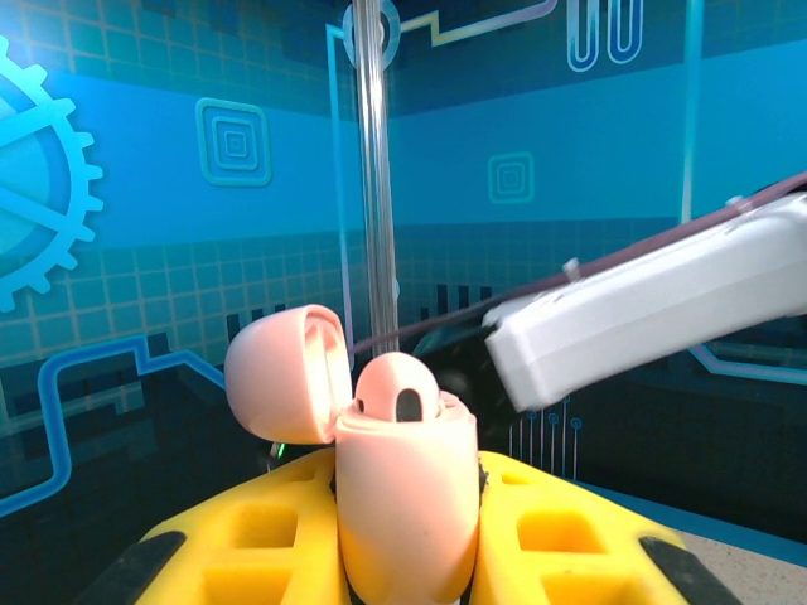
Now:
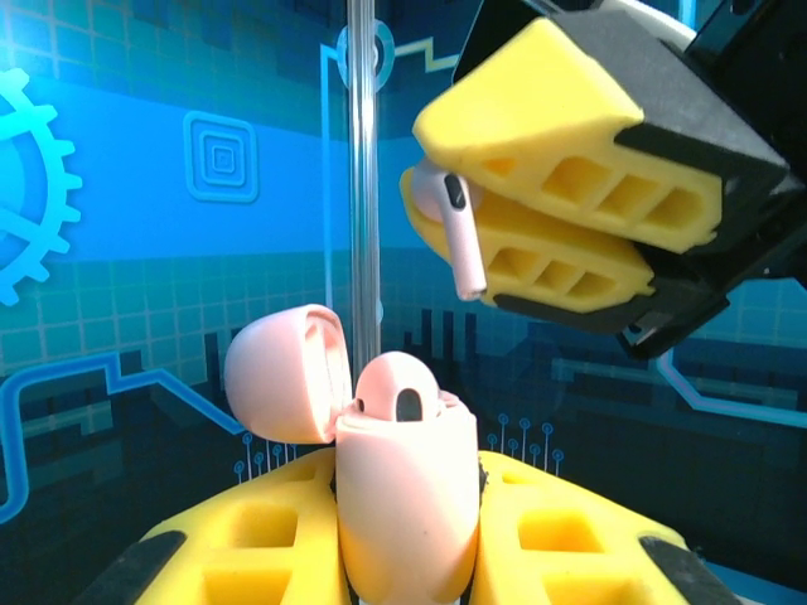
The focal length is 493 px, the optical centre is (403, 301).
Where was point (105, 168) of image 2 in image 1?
[123, 157]
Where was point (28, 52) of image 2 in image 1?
[44, 47]
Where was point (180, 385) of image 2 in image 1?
[206, 365]
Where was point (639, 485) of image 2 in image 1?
[658, 450]
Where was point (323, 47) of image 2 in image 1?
[329, 27]
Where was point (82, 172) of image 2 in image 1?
[102, 162]
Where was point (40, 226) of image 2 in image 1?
[66, 216]
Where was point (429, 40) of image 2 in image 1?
[434, 14]
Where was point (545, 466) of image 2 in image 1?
[563, 435]
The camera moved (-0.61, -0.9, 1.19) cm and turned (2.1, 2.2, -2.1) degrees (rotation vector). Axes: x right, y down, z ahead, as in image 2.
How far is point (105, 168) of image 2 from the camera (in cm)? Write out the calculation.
Same point in image 1: (123, 157)
Lens distortion: small
Corrected for the turn = (123, 157) rotated by (-2.1, -2.2, 2.1) degrees = (106, 163)
Shift in y = 163 − 168 = -5 px, too small to triangulate
Depth ≈ 55.8 cm
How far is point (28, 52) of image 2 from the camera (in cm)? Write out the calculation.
Same point in image 1: (44, 47)
Lens distortion: small
Corrected for the turn = (44, 47) rotated by (-2.1, -2.2, 2.1) degrees = (31, 49)
Shift in x = 31 − 28 = 3 px, too small to triangulate
Depth ≈ 49.5 cm
